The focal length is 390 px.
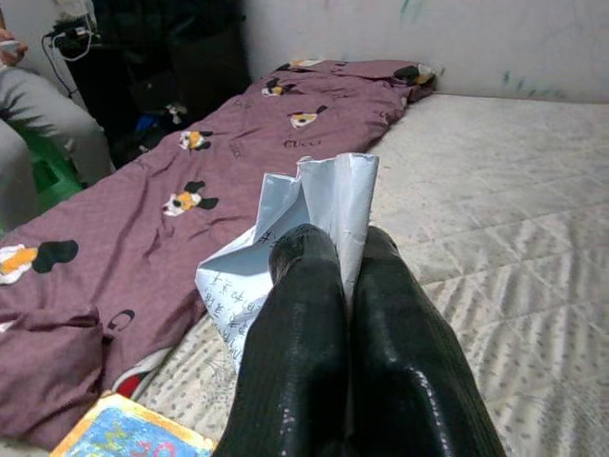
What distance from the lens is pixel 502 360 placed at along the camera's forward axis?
0.486 metres

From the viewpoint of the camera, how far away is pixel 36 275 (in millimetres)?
735

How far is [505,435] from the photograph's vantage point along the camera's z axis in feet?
1.370

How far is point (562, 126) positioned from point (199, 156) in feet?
3.096

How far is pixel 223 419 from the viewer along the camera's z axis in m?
0.476

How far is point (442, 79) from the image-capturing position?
4.092ft

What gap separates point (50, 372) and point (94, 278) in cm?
23.7

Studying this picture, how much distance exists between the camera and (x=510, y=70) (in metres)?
1.132

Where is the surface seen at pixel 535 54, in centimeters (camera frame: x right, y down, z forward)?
(64.2, -47.8, 107.9)

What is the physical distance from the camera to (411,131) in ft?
3.437

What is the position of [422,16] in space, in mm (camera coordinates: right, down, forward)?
(359, -645, 1188)

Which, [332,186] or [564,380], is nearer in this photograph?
[332,186]

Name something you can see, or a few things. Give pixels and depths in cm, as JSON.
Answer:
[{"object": "crumpled paper", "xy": [294, 214], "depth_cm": 12.6}]

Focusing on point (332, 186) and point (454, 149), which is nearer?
point (332, 186)

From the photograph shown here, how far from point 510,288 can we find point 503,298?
0.95 inches

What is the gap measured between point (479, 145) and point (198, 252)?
0.703m

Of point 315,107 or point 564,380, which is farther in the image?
point 315,107

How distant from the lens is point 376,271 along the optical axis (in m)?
0.070
